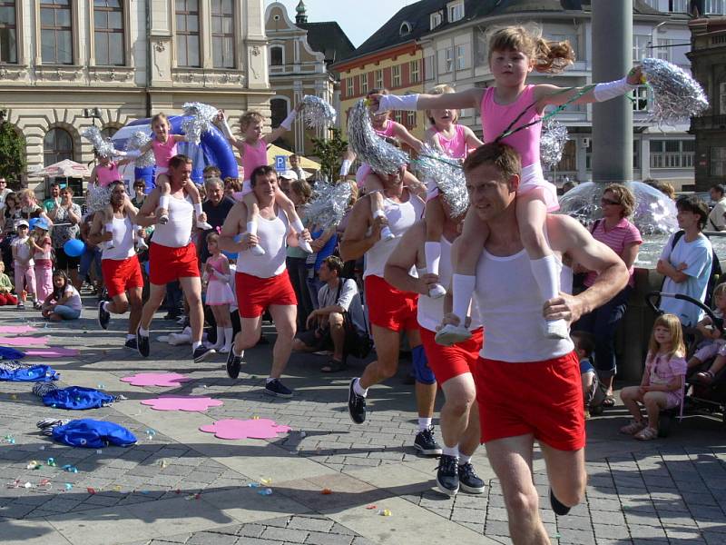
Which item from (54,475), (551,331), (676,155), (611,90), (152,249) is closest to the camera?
(551,331)

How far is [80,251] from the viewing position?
17453 millimetres

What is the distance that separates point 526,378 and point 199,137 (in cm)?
918

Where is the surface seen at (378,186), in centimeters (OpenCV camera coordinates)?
(11, -62, 724)

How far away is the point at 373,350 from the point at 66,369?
3.15 meters

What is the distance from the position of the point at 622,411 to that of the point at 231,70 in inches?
1513

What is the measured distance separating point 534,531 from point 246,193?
17.6 ft

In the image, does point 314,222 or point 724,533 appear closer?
point 724,533

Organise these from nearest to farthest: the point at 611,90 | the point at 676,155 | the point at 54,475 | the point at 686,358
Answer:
the point at 611,90
the point at 54,475
the point at 686,358
the point at 676,155

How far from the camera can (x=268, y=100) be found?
45.2m

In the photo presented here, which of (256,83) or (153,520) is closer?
(153,520)

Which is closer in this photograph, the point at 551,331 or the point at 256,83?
the point at 551,331

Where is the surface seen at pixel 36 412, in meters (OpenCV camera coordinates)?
(-2.56, 1.10, 7.91)

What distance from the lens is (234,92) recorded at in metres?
44.2

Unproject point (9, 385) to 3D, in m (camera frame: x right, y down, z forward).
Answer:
(-3.19, 1.02, 9.10)

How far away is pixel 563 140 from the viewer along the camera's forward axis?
26.6ft

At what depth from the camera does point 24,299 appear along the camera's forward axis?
17453mm

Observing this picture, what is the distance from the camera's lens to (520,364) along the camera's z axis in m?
4.14

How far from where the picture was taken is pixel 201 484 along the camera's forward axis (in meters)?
5.95

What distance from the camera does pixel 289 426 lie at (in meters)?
7.50

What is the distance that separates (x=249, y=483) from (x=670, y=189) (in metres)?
6.99

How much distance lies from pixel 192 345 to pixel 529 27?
262 inches

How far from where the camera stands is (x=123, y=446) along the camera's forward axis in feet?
22.3
